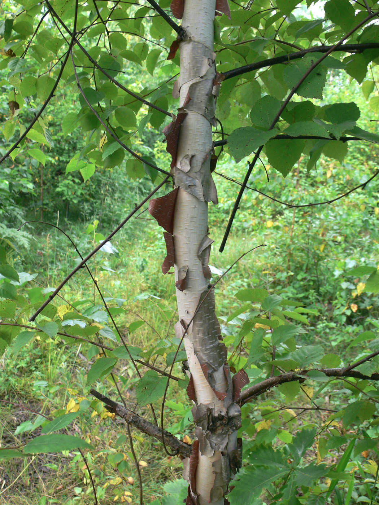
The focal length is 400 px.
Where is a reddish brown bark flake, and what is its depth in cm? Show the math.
Pixel: (174, 136)
Endpoints: (171, 167), (179, 112)
Size in pixels = sqrt((179 - 171)^2 + (167 - 112)^2) = 56 px
True size ≈ 11.0 cm
Distance = focal length * true size / size in pixels = 400 * 11.0 / 56 = 78.6 cm
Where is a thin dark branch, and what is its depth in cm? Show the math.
Pixel: (298, 137)
Endpoints: (213, 143), (364, 141)
Size in pixels = sqrt((364 - 213)^2 + (143 - 141)^2) = 151 px
True size ≈ 28.3 cm
Distance = focal length * true size / size in pixels = 400 * 28.3 / 151 = 75.0 cm
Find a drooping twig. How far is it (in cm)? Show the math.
Pixel: (96, 249)
Endpoints: (29, 320), (168, 176)
Size in pixels = sqrt((168 - 29)^2 + (320 - 176)^2) = 200 px
True size ≈ 41.0 cm
Distance = focal length * true size / size in pixels = 400 * 41.0 / 200 = 82.0 cm
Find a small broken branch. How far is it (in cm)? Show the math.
Pixel: (144, 425)
Endpoints: (90, 391), (190, 453)
Size in pixels = sqrt((190 - 90)^2 + (453 - 391)^2) = 118 px
True size ≈ 26.7 cm
Distance = focal length * true size / size in pixels = 400 * 26.7 / 118 = 90.5 cm
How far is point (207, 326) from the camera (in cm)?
83.0
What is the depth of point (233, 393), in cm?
86.3
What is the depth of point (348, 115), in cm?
73.4
